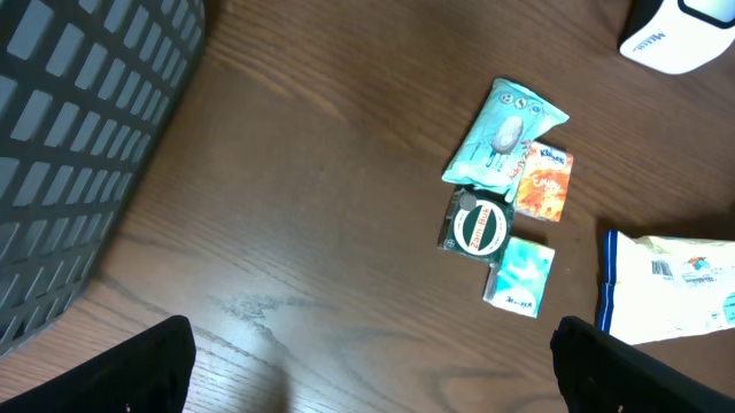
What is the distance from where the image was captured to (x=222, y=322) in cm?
37.2

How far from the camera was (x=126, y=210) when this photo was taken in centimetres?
36.1

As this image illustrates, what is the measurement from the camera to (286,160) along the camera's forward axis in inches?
14.96

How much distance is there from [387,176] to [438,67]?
13.1 centimetres

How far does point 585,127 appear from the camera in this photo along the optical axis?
42.2 centimetres

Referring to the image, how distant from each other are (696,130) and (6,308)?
66.9cm

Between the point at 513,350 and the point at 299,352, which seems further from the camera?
the point at 513,350

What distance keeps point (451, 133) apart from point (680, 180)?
0.937 ft

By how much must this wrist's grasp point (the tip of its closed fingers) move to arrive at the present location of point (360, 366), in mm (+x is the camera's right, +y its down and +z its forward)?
(-10, 133, 294)

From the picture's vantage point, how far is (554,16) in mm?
419

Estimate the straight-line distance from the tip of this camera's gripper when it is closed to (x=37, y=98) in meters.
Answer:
0.198

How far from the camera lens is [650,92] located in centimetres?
43.3

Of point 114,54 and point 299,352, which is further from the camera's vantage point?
point 299,352

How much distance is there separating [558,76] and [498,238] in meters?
0.201

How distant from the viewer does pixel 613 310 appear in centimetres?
37.9

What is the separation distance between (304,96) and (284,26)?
0.075 meters

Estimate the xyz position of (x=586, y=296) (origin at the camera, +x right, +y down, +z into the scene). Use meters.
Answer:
(0.245, 0.102, 0.420)

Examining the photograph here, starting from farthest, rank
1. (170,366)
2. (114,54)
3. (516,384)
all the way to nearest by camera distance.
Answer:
(516,384) > (114,54) > (170,366)

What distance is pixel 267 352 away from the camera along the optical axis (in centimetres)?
37.7

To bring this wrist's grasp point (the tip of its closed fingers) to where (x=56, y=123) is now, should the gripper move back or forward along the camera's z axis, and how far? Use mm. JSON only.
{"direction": "forward", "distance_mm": 103}

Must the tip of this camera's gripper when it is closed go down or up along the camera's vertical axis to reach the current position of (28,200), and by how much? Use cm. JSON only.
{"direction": "up", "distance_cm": 3.7}

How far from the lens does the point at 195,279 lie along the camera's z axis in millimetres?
369

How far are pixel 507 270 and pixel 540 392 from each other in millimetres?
156

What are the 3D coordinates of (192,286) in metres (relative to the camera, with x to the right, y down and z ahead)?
(-0.177, 0.079, 0.369)

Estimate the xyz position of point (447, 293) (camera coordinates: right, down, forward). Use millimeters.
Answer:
(82, 93, 400)

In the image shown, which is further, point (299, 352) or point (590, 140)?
point (590, 140)

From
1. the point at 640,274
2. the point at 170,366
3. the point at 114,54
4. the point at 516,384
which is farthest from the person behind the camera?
the point at 516,384
